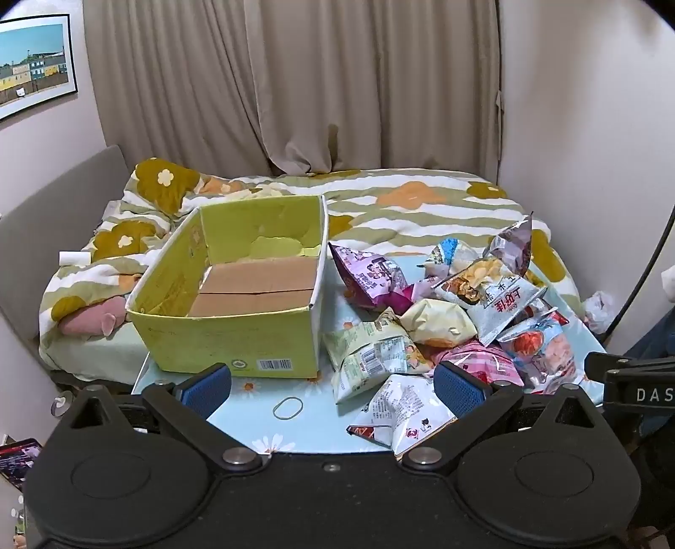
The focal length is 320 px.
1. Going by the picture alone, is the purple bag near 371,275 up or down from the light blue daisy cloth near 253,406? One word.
Up.
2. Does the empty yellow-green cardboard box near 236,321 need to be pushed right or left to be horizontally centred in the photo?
Right.
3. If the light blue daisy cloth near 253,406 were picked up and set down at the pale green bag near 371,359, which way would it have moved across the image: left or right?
Right.
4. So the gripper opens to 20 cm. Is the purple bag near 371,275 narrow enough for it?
Yes.
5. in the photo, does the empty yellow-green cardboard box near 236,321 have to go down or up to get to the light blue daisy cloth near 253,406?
Down.
